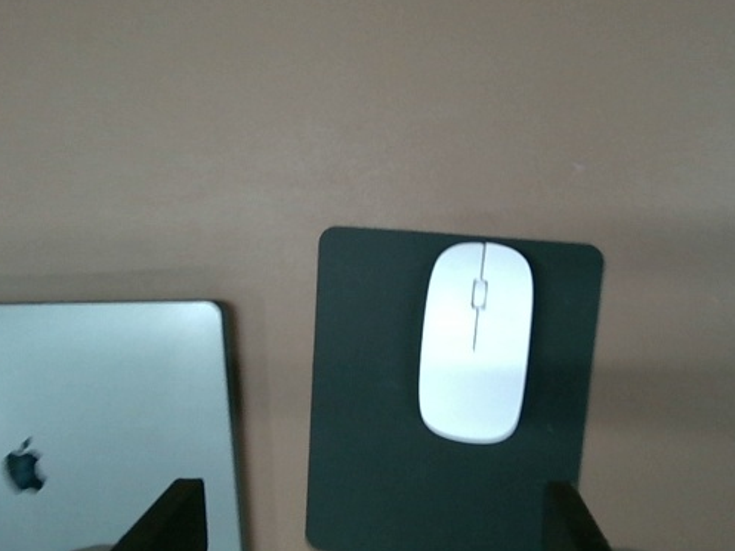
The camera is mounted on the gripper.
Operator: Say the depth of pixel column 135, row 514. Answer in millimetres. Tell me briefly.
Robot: About 381 millimeters from the camera.
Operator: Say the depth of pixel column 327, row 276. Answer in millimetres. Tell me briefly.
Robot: About 348 millimeters from the camera.
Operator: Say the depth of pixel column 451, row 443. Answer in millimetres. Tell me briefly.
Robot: About 339 millimeters from the camera.
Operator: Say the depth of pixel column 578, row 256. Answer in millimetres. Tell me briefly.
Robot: About 313 millimeters from the camera.
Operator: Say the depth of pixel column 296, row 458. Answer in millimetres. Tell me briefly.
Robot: About 364 millimeters from the camera.
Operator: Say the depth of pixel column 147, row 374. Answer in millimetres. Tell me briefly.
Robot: About 368 millimeters from the camera.
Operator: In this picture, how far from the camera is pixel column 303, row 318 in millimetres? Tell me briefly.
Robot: Looks like 354 millimeters.
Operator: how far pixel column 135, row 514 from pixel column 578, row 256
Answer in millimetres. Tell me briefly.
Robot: Somewhere around 325 millimeters.
